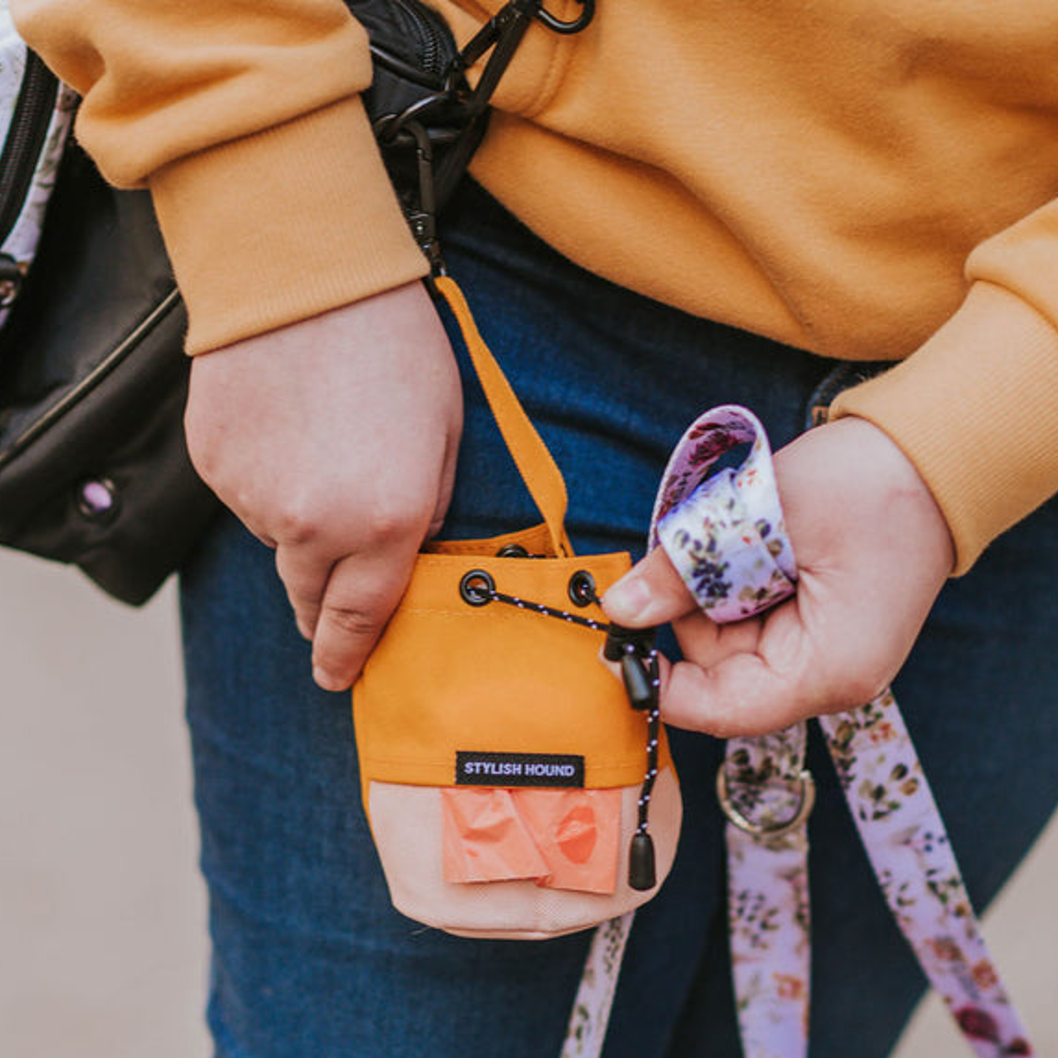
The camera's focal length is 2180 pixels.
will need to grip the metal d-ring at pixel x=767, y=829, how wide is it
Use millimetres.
It measures about 32 millimetres.
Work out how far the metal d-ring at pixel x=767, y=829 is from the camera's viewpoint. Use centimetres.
It's roughly 76.7 centimetres from the lens.
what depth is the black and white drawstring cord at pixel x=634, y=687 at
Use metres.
Maybe 0.660 metres.
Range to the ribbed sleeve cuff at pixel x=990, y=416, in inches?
The ribbed sleeve cuff at pixel x=990, y=416 sits about 25.2 inches away.
